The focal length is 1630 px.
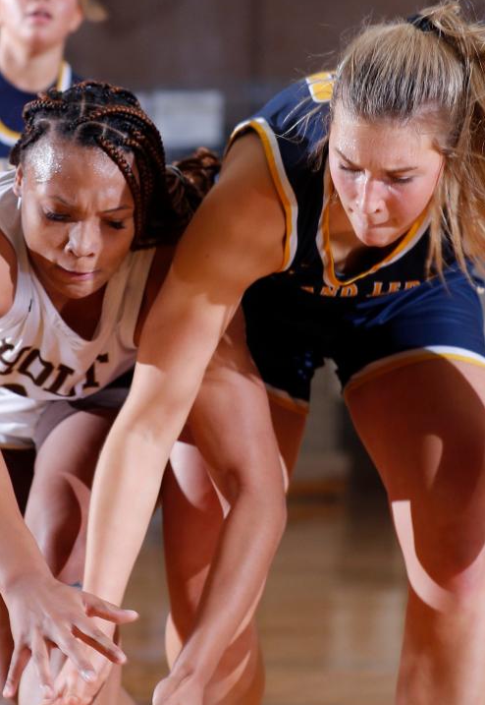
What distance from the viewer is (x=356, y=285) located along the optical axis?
2.58 meters

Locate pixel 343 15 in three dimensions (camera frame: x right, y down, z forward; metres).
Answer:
(1.10, -3.69, 17.94)

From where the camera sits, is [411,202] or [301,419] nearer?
[411,202]

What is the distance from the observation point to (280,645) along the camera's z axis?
596 centimetres

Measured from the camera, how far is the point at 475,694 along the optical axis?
97.0 inches

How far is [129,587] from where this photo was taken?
7.77 metres

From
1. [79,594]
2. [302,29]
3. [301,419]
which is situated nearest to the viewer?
[79,594]

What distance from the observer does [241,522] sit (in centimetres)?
233

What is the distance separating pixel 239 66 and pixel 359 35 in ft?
53.0

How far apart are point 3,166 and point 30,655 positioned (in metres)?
2.25

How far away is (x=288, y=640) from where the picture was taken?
6.10 m

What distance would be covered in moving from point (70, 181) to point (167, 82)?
16.1 metres

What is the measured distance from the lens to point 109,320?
2544 millimetres

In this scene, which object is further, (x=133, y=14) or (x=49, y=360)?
(x=133, y=14)

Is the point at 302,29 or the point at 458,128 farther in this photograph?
the point at 302,29

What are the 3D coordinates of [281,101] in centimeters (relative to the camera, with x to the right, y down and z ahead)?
(6, -39, 254)

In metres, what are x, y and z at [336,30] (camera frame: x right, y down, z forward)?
(0.91, -3.12, 15.88)

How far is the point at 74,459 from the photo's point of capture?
8.90 ft

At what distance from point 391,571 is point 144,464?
675 cm

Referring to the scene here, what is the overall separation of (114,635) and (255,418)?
0.40m

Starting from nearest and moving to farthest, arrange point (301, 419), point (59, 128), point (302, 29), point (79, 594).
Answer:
point (79, 594) → point (59, 128) → point (301, 419) → point (302, 29)

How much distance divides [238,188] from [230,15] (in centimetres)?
1628

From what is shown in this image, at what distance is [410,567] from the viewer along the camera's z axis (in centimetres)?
254
